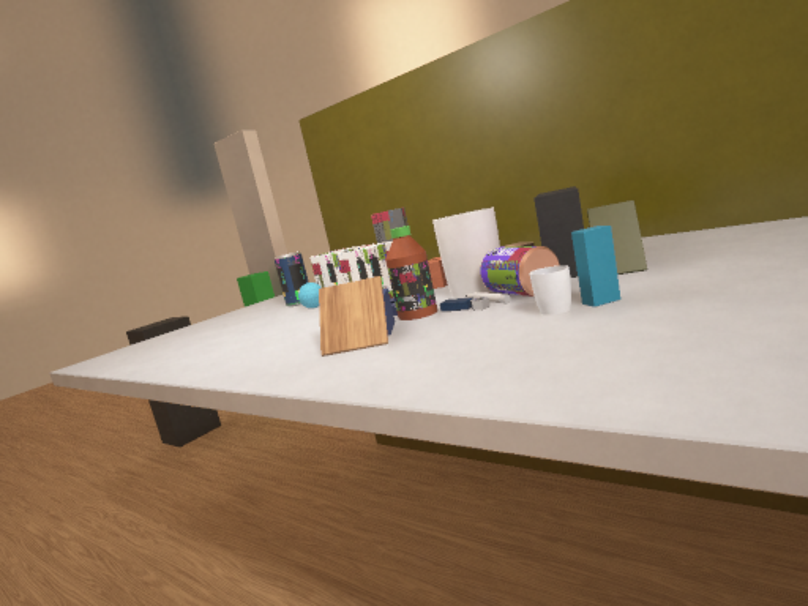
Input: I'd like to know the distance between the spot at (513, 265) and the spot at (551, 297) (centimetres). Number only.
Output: 12
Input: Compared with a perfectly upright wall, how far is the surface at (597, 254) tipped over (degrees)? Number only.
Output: 0
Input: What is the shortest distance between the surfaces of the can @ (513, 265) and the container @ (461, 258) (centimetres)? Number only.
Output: 1
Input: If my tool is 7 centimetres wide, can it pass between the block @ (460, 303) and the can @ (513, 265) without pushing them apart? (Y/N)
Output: N
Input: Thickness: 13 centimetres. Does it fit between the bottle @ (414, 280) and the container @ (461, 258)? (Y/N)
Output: N
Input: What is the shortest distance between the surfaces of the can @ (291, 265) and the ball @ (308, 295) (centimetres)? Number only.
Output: 7
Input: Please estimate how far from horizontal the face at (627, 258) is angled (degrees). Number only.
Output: 63
